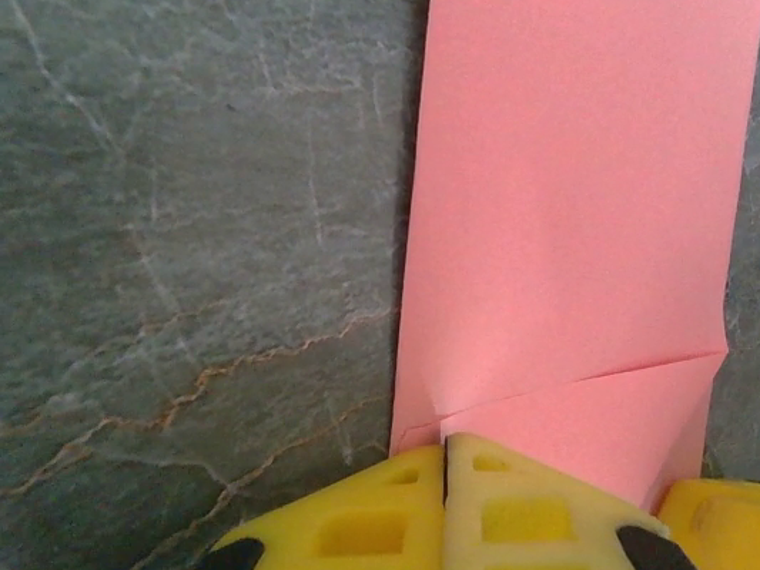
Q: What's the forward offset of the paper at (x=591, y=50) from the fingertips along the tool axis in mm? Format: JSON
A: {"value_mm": 38}
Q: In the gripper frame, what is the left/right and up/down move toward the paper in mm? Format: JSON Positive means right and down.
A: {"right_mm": 24, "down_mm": -62}
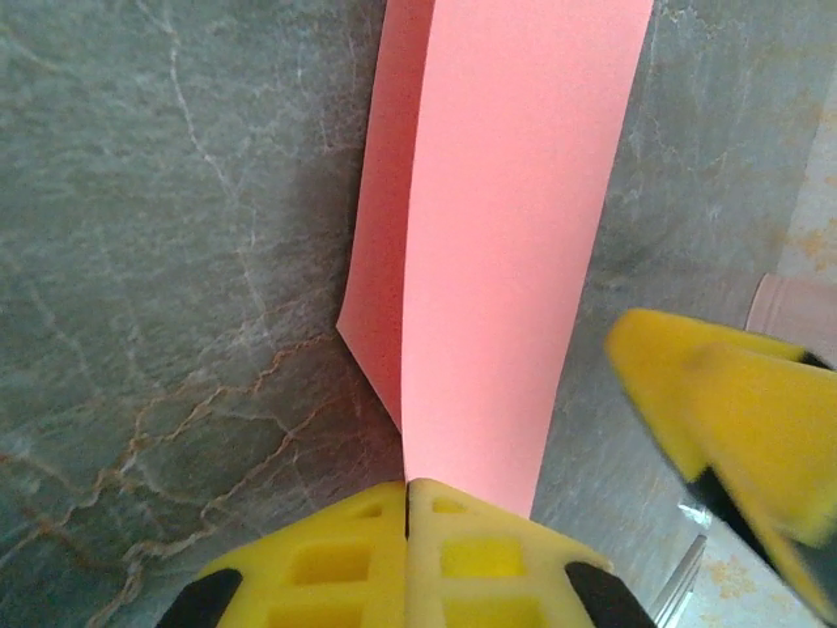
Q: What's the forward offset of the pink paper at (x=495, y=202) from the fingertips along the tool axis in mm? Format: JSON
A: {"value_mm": 55}
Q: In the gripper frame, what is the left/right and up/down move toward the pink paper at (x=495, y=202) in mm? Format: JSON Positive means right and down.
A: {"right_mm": 18, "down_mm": -42}
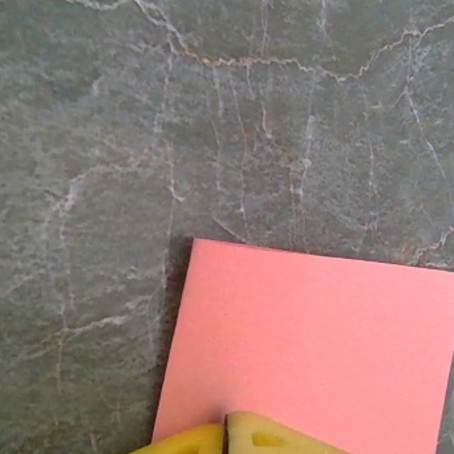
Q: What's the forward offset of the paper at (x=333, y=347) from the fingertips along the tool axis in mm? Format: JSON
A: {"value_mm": 20}
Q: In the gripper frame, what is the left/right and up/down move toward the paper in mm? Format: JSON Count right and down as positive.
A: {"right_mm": 21, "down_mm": -6}
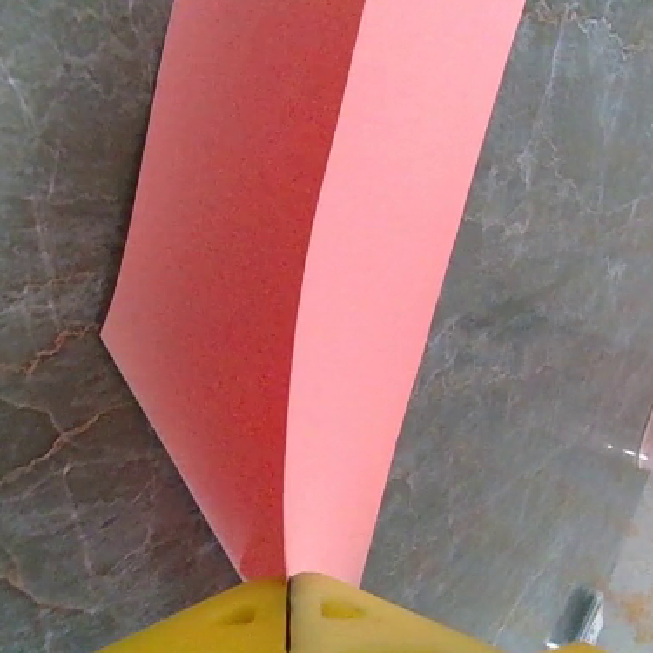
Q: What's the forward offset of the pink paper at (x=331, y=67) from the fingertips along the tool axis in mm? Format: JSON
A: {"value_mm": 12}
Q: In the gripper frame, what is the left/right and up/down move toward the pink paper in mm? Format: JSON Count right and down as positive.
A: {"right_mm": 3, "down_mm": -68}
